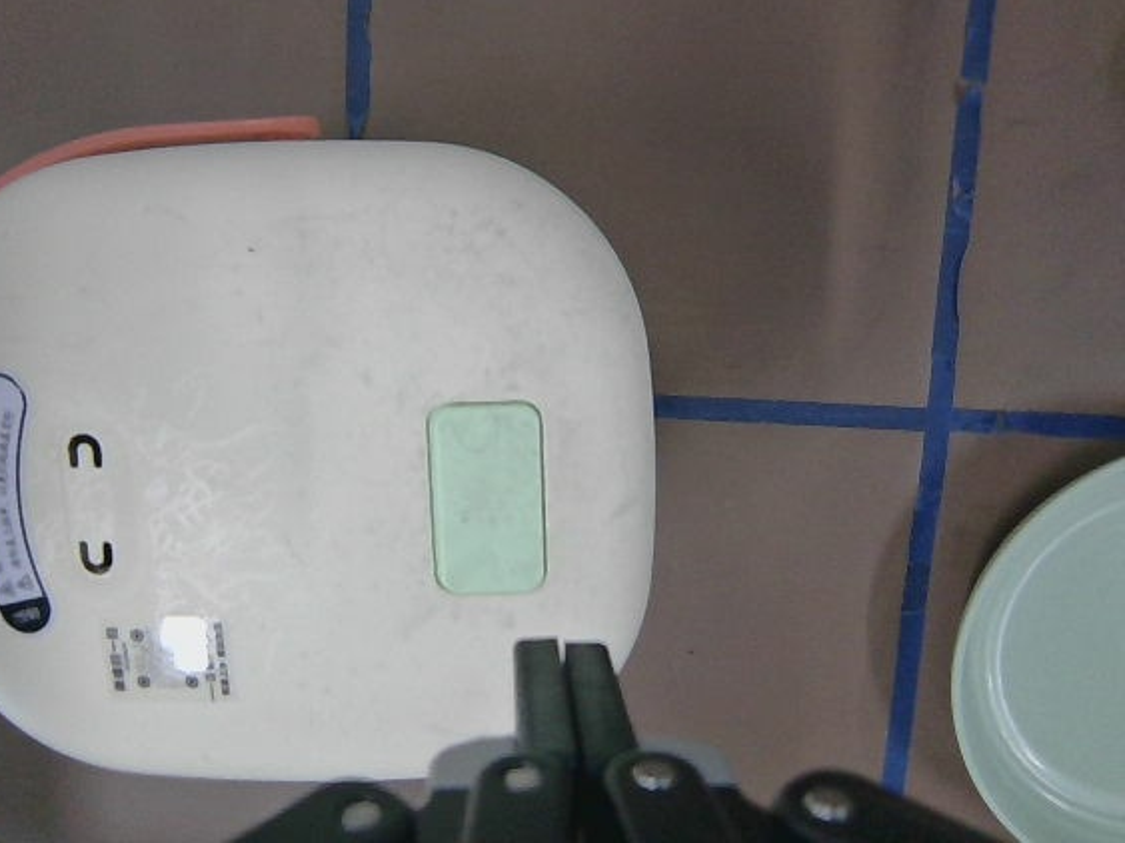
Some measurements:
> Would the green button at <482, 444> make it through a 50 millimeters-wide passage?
Yes
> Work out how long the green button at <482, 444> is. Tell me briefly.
Judging from the image, the green button at <482, 444> is about 44 millimeters long.
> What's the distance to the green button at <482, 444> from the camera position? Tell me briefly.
The z-distance from the camera to the green button at <482, 444> is 207 millimeters.
